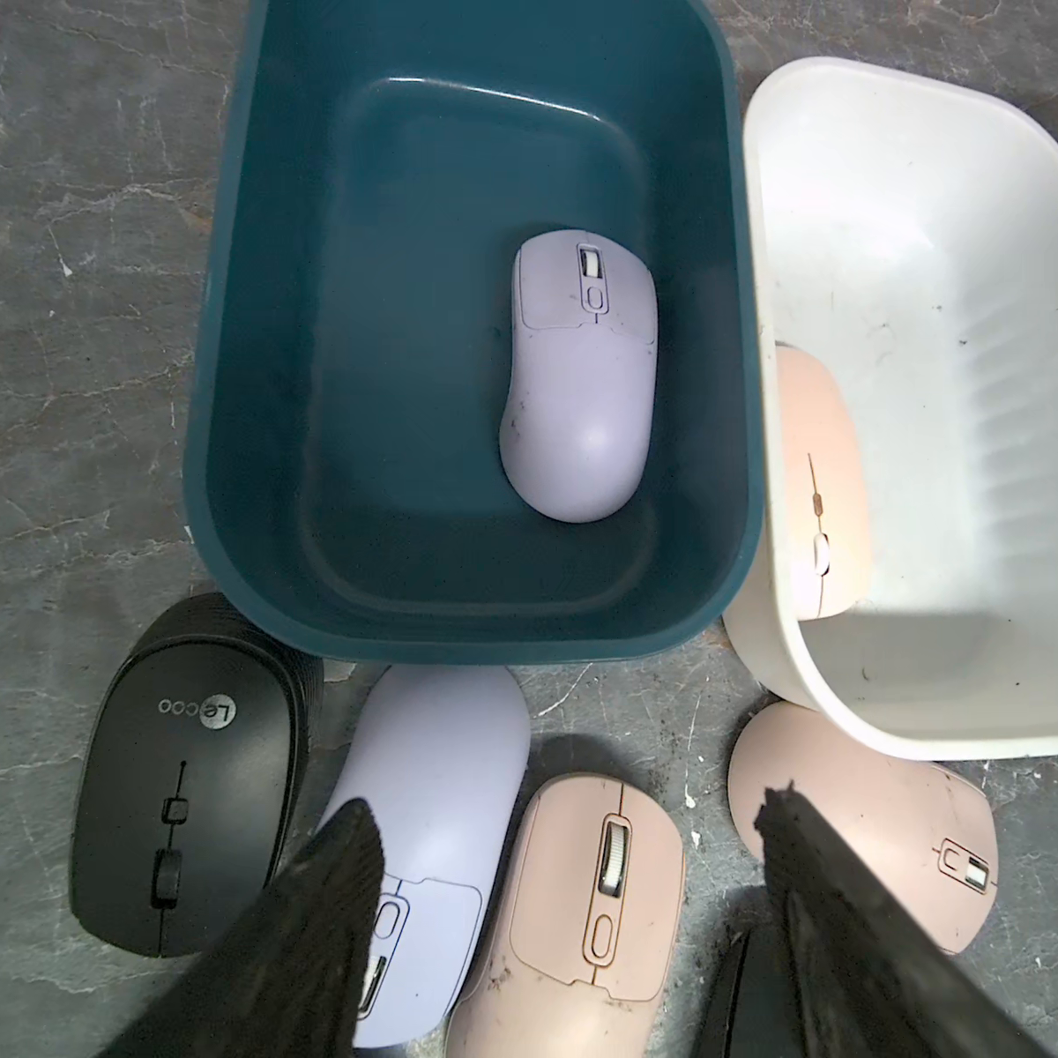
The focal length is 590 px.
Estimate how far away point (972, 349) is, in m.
0.29
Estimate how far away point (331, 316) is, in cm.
23.0
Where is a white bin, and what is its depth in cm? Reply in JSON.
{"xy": [925, 236], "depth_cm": 29.7}
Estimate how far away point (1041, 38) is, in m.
0.38
